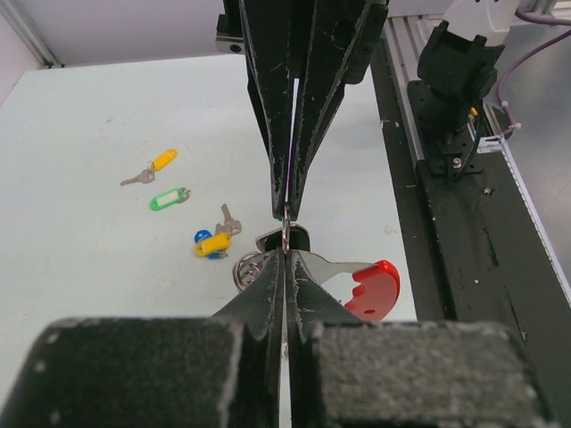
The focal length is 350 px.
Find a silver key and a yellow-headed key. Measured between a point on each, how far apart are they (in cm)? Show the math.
Silver key: at (145, 177), depth ≈ 52.7 cm
Yellow-headed key: at (220, 241), depth ≈ 44.6 cm
Gap in the image plane ≈ 15.8 cm
Depth gap = 52.7 − 44.6 = 8.1 cm
Total distance = √(gap in the image plane² + depth gap²) = √(15.8² + 8.1²) = 17.8 cm
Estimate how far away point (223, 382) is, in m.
0.033
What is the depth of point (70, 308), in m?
0.425
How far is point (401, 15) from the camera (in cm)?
70.0
